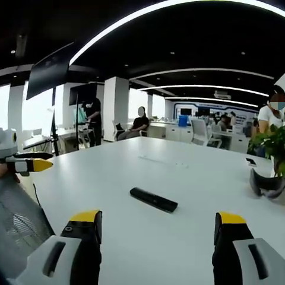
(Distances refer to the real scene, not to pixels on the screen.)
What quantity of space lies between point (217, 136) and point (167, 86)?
11.259ft

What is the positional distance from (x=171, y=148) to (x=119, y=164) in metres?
0.464

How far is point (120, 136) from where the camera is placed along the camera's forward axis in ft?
10.325

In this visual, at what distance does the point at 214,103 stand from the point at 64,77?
5.648m

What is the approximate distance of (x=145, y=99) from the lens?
554.9 centimetres

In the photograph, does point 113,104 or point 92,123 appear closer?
point 92,123

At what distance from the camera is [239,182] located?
38.9 cm

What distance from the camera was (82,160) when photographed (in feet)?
2.211

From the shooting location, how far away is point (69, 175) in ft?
1.559

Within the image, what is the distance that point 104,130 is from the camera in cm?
449.6

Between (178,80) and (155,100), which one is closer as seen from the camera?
(178,80)

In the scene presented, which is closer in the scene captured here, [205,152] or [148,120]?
[205,152]

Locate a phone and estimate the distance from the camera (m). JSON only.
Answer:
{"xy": [251, 161], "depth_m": 0.618}

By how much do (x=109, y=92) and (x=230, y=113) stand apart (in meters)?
4.936

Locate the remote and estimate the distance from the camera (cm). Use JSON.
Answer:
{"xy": [154, 200], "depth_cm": 32.1}

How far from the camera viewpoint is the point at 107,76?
3.931m

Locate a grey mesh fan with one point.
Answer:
[10, 225]

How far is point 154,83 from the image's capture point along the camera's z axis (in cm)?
501.5

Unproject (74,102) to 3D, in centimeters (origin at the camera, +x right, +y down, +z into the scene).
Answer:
(-113.0, -67.9, 180.3)

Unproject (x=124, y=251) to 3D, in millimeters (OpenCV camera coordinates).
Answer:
(-41, 204, 172)
